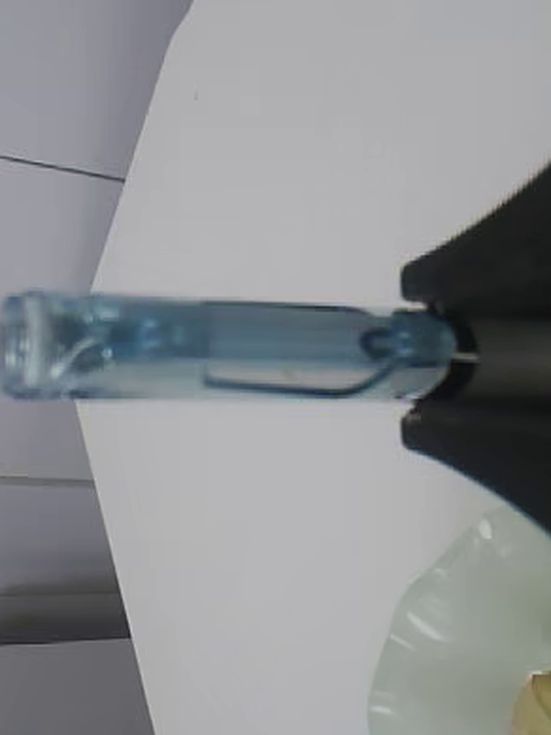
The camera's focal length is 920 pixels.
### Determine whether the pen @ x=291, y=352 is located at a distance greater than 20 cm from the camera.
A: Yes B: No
B

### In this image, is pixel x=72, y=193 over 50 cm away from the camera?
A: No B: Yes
B

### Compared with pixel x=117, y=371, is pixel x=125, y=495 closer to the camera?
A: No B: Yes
A

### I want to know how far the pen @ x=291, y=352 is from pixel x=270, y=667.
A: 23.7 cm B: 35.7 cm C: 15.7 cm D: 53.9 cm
D

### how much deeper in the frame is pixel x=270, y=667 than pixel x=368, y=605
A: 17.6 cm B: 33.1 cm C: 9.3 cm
C

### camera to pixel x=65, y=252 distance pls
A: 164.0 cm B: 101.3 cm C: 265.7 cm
B

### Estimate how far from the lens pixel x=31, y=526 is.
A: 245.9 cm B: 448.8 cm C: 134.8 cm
C

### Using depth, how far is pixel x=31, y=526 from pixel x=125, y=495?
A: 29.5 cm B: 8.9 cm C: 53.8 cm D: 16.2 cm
C

